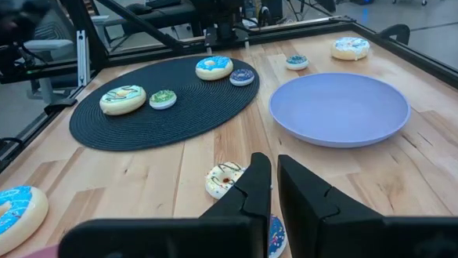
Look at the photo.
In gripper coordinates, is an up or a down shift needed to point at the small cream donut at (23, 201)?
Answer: down
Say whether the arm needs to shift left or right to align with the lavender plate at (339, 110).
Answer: right
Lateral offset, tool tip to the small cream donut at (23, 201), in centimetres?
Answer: left 25.8 centimetres
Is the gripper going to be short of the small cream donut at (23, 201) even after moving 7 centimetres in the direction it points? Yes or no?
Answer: yes
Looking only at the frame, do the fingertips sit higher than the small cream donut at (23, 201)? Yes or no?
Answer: yes
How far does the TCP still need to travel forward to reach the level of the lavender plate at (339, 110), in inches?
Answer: roughly 11.0 inches
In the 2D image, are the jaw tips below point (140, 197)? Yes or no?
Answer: no
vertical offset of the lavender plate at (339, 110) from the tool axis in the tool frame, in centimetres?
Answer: down 6.6 centimetres
